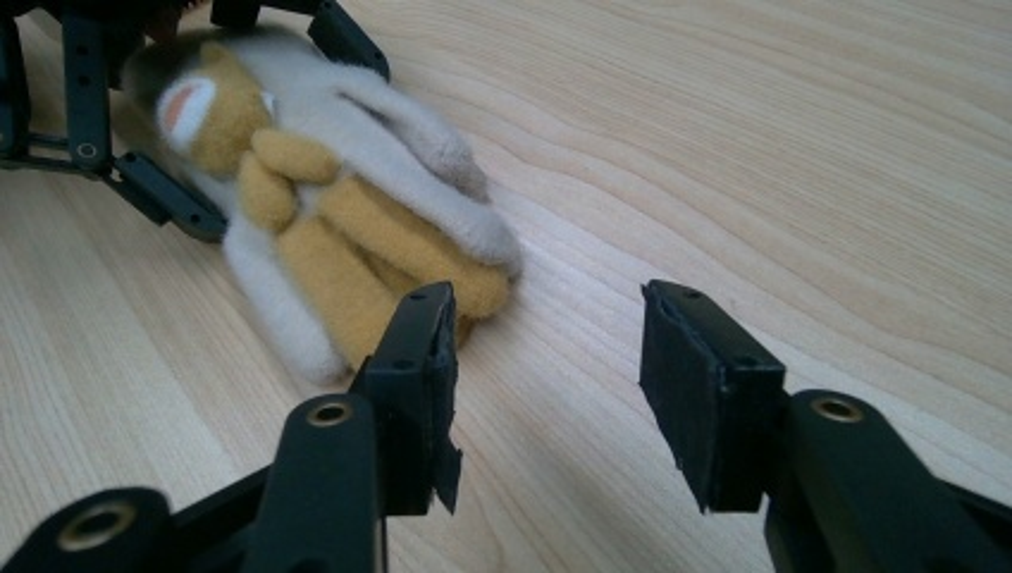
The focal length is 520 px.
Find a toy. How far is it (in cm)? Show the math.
Position in the image: (335, 170)
Endpoints: (225, 238), (435, 114)
Size in pixels = √((435 − 225)² + (238 − 114)²) = 244 px
Actual size ≈ 8.6 cm
Distance from the camera = focal length × actual size / size in pixels = 520 × 8.6 / 244 = 18.3 cm
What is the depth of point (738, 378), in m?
0.068
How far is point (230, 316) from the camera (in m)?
0.183
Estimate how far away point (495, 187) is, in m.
0.203
